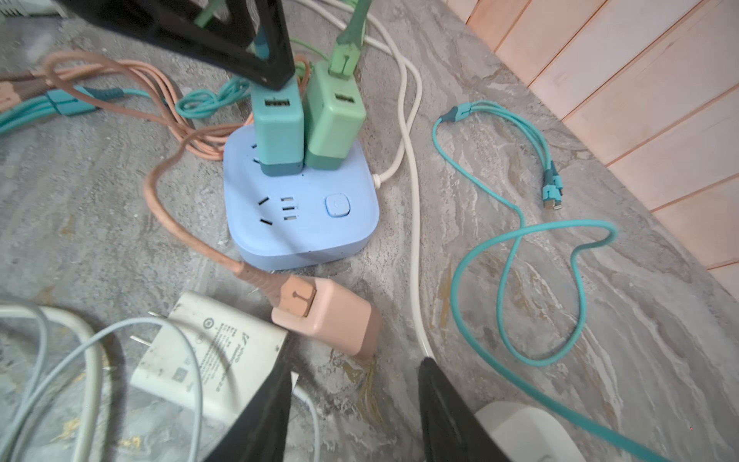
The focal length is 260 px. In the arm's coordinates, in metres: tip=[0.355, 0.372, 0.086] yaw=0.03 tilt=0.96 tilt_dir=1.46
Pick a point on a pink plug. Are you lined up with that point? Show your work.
Pink plug: at (332, 316)
Spot straight below the gripper: (324, 371)
Offset right in the image ~ -0.003 m
Offset up in the image ~ 0.022 m
Image right, in the arm's axes = (cos(yaw), sin(yaw)) = (cos(0.03), sin(0.03)) = (1.000, 0.030)
Image up, in the arm's axes = (-sin(yaw), cos(yaw)) = (-0.030, 1.000)
Move = offset right * image right + offset up * image up = -0.003 * (1.000, 0.030) + 0.022 * (-0.030, 1.000) = (-0.004, 0.022) m
Goal = tip + move = (0.355, 0.372) + (-0.004, 0.022) = (0.351, 0.394) m
Distance to move = sqrt((-0.004)**2 + 0.022**2) = 0.022 m
Lined up (within 0.02 m)? 0.022 >= 0.02, so no
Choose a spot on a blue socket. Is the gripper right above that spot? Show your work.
Blue socket: at (312, 223)
Spot straight below the gripper: (324, 371)
Offset right in the image ~ -0.015 m
Offset up in the image ~ 0.076 m
Image right, in the arm's axes = (cos(yaw), sin(yaw)) = (cos(0.03), sin(0.03)) = (1.000, 0.030)
Image up, in the arm's axes = (-sin(yaw), cos(yaw)) = (-0.030, 1.000)
Move = offset right * image right + offset up * image up = -0.015 * (1.000, 0.030) + 0.076 * (-0.030, 1.000) = (-0.017, 0.076) m
Goal = tip + move = (0.355, 0.372) + (-0.017, 0.076) = (0.338, 0.448) m
Distance to move = sqrt((-0.017)**2 + 0.076**2) = 0.078 m
Lined up (within 0.02 m)? 0.078 >= 0.02, so no
